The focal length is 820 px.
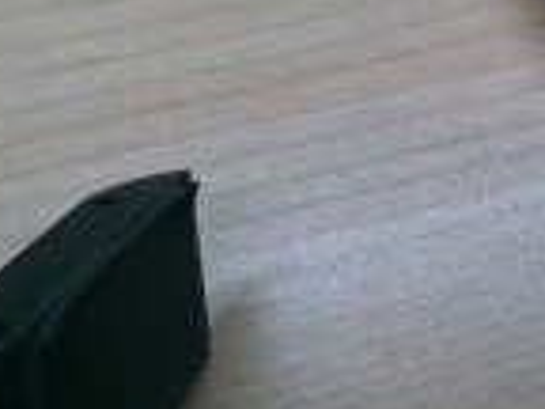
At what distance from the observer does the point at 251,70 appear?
12.5cm

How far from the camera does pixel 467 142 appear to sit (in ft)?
0.37

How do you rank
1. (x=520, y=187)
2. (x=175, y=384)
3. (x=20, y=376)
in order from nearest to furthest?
(x=20, y=376), (x=175, y=384), (x=520, y=187)

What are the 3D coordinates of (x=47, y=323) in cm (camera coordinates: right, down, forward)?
(-1.6, 0.9, 6.6)

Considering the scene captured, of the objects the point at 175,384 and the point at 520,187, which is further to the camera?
the point at 520,187

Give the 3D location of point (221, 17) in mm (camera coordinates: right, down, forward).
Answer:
(-7, -29, 130)

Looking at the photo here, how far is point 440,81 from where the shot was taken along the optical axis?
0.12 meters

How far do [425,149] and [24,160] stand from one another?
5.6cm

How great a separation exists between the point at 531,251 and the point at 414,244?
0.02 metres

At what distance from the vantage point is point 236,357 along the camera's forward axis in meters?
0.11

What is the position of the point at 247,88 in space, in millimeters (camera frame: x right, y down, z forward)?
(-3, -17, 123)

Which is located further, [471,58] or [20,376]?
[471,58]

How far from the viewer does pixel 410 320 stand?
10.4 centimetres

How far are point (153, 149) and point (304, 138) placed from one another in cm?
2.1

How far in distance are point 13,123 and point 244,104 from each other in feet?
0.11

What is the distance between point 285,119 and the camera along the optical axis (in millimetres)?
120

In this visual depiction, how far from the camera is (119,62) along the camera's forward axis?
0.13 meters

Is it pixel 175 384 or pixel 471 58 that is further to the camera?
pixel 471 58

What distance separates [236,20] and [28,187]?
0.126 ft

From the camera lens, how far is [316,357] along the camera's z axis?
104 millimetres

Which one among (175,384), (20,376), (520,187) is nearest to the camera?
(20,376)

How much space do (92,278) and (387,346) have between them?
0.04 meters

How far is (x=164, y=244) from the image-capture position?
8.2 cm
